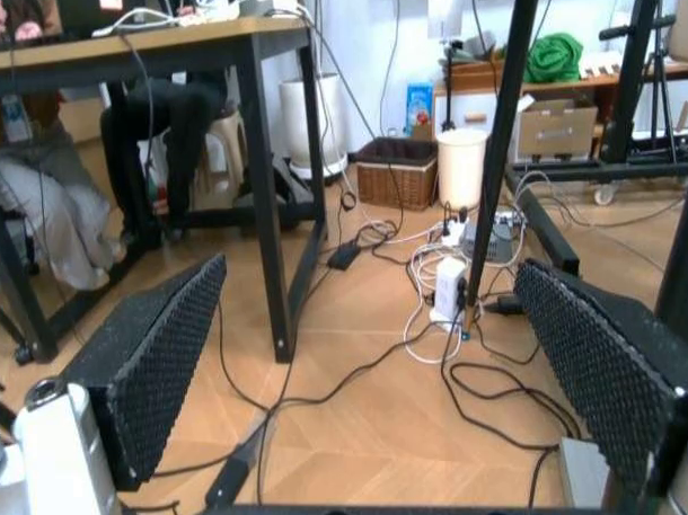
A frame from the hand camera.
What's the camera depth reading for point (130, 172), in metres?
The camera is separated from point (130, 172) by 1.82 m.
What's the distance from my viewpoint to point (182, 32), in metres?
From the look of it, point (182, 32) is 0.85 m from the camera.
How big is the depth gap between point (457, 156) and point (517, 42), in metres?
In this image, point (457, 156) is behind point (517, 42) by roughly 1.01 m.
How far off is point (241, 135) from whoever took this picture, in metres?
The estimated depth of point (241, 135) from the camera is 2.08 m.
Guess how far point (603, 218) is from the lens. I need it in metres.
The photo places point (603, 218) at a depth of 1.72 m.
How far does the camera sit from point (671, 196), in metres?
Point (671, 196) appears at a camera distance of 1.82 m.
What's the spatial distance between point (130, 172) and point (603, 218), in metres?
From point (130, 172) to point (603, 218) it is 2.31 m.
